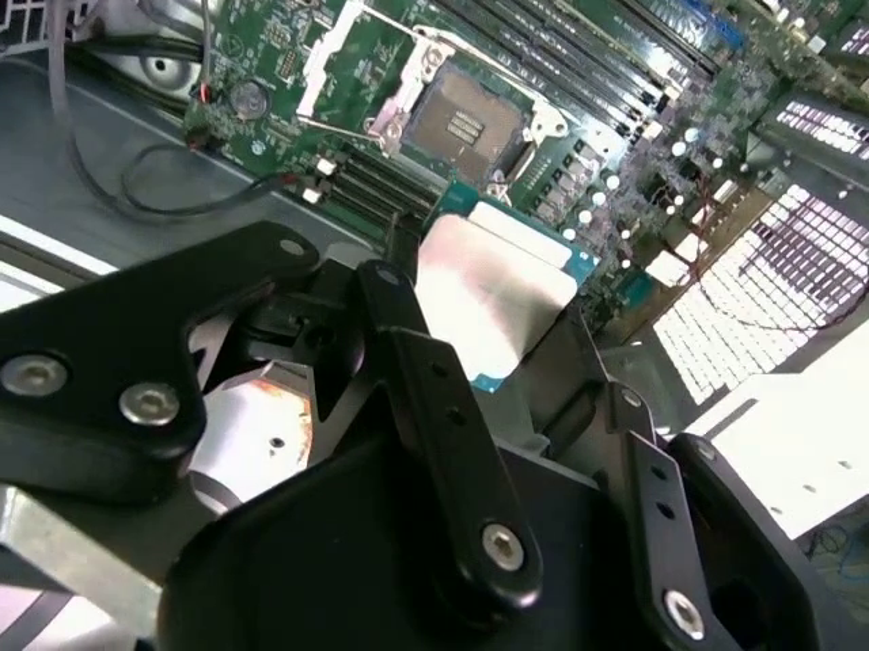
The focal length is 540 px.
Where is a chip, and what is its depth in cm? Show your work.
Pixel: (463, 125)
Opposite edges: (422, 100), (504, 151)
Span in pixels = √((504 - 422)² + (151 - 100)²) = 97 px
True span ≈ 5.5 cm
Depth = focal length × true span / span in pixels = 540 × 5.5 / 97 = 30.6 cm
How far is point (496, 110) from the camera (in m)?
0.303
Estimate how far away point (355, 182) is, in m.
0.322
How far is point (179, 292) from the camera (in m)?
0.085
